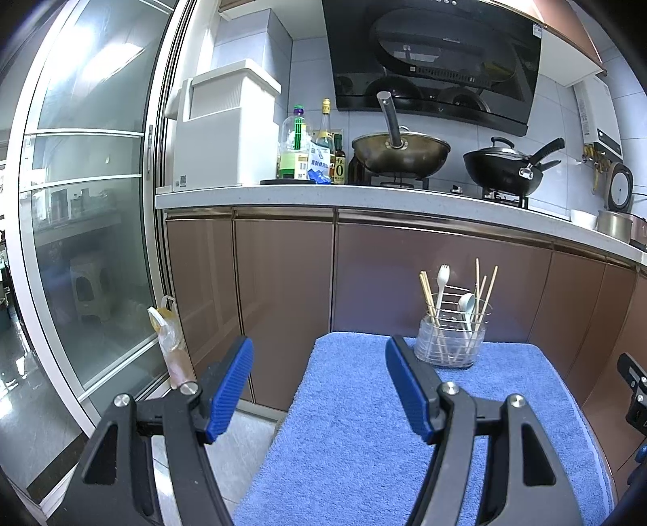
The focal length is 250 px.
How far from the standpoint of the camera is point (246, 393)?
76.5cm

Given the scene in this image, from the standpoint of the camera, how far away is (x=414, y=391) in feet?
0.26

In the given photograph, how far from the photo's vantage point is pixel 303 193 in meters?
0.52

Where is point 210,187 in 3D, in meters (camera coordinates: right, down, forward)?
(-0.283, -0.217, 0.570)

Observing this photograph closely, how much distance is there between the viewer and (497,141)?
2.029 feet

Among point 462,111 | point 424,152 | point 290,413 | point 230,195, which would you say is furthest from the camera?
point 462,111

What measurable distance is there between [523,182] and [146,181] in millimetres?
1271

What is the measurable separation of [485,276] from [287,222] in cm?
45.0

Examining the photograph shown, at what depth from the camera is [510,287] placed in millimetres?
467

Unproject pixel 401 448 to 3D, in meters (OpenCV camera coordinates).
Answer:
(0.115, 0.250, 0.275)

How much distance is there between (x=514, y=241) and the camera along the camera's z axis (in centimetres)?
43.5

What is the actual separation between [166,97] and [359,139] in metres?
0.78

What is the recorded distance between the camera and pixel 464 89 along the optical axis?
66.4 cm

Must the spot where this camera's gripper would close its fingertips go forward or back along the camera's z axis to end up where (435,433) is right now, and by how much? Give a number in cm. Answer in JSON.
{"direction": "back", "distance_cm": 7.0}

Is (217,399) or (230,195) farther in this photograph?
(230,195)

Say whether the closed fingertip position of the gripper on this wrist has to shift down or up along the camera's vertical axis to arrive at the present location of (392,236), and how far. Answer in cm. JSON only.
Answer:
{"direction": "up", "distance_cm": 11.1}

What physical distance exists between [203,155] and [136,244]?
1.493ft

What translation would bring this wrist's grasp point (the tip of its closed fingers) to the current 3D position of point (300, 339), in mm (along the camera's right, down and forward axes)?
(-52, 141, 506)

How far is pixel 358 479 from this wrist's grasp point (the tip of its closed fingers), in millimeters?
254

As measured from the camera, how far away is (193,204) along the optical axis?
587 mm

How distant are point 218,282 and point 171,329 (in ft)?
1.09

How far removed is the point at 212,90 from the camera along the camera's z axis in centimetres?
50.0

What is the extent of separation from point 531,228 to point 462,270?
20.8 cm

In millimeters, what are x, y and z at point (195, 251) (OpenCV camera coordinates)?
(-353, -60, 635)

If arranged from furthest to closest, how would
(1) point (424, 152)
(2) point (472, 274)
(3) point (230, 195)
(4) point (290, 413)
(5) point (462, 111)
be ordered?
(5) point (462, 111)
(1) point (424, 152)
(3) point (230, 195)
(2) point (472, 274)
(4) point (290, 413)

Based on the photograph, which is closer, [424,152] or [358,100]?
[424,152]

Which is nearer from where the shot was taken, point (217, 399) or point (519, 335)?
point (217, 399)
